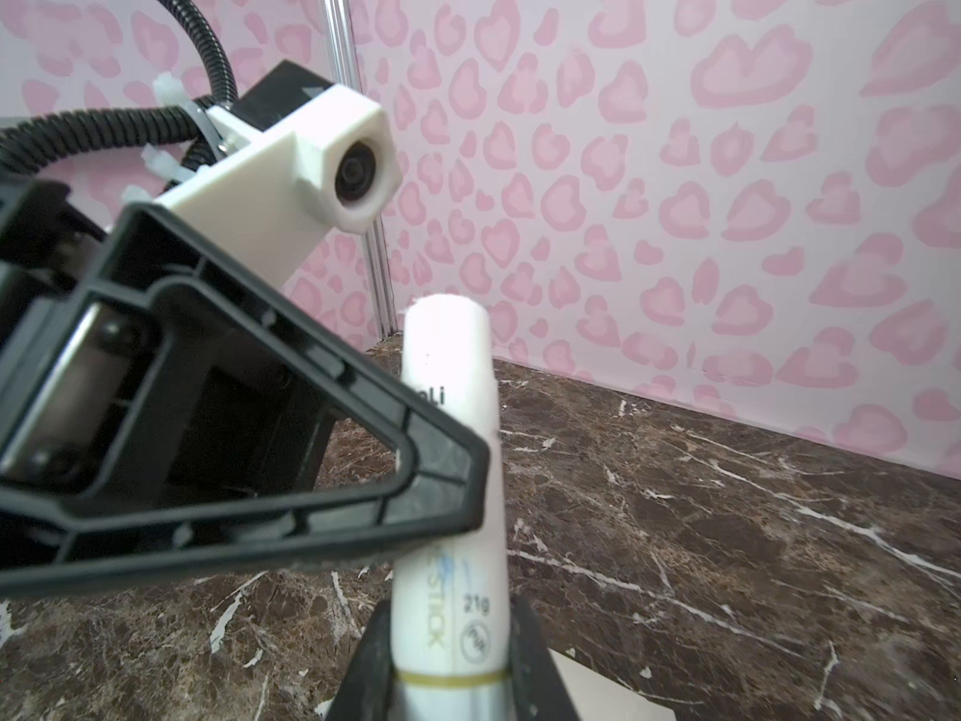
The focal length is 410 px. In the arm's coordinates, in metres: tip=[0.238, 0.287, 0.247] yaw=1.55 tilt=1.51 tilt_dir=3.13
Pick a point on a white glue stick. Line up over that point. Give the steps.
White glue stick: at (450, 362)
Going straight down, the gripper lands at: (441, 592)
Offset right in the picture ~ 0.007 m
Offset up in the picture ~ 0.024 m
Picture right, in the arm's axes = (cos(yaw), sin(yaw)) = (cos(1.55), sin(1.55)) = (0.021, 1.000)
Picture up, in the arm's axes = (-sin(yaw), cos(yaw)) = (-1.000, 0.021)
Move = offset right * picture right + offset up * picture up = 0.007 * (0.021, 1.000) + 0.024 * (-1.000, 0.021) = (-0.024, 0.008) m
Target = tip + move = (0.238, 0.287) + (-0.024, 0.008) = (0.214, 0.295) m
Length of the move = sqrt((-0.024)**2 + 0.008**2) = 0.025 m
Lined up before moving (within 0.02 m)? 0.025 >= 0.02, so no
